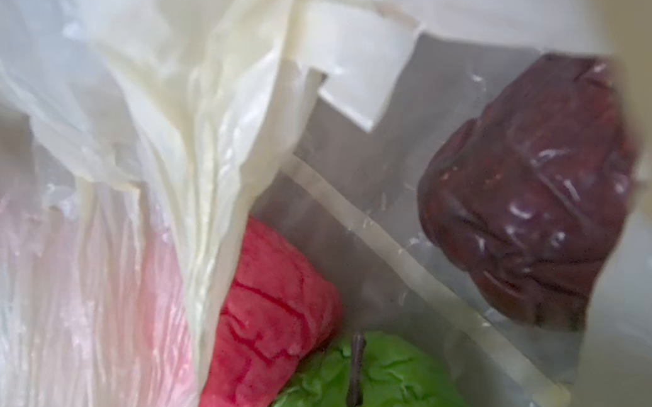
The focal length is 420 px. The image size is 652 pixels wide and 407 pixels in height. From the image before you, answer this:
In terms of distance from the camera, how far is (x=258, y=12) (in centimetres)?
5.9

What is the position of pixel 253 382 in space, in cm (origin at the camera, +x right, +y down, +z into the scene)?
(-1.9, 4.5, 11.5)

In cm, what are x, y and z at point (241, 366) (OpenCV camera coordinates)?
(-2.2, 4.1, 11.5)

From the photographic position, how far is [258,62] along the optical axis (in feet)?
0.201

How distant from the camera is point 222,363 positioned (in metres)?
0.115

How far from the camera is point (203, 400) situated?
0.379 feet

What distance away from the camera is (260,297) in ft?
0.381

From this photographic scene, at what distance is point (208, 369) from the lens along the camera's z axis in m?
0.111

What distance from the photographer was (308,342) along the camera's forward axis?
120mm

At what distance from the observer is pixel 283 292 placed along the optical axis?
11.8cm

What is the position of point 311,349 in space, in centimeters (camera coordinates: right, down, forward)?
(-0.4, 4.0, 12.3)

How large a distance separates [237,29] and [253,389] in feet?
0.293

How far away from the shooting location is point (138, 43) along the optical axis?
6.2 centimetres
